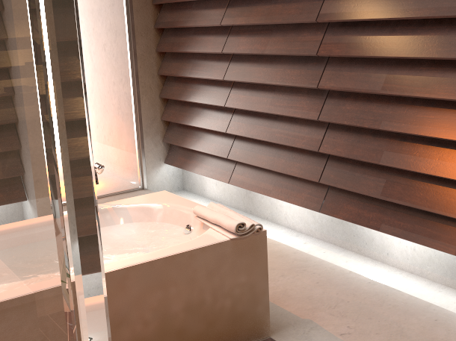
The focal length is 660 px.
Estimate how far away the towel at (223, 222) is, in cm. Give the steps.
Edge pixels: (195, 206), (251, 233)
Physical span: about 27.5 cm
Span in the image = sqrt((251 - 195)^2 + (233 - 206)^2) = 62 px
Depth = focal length * physical span / span in the image = 660 * 27.5 / 62 = 292.7 cm
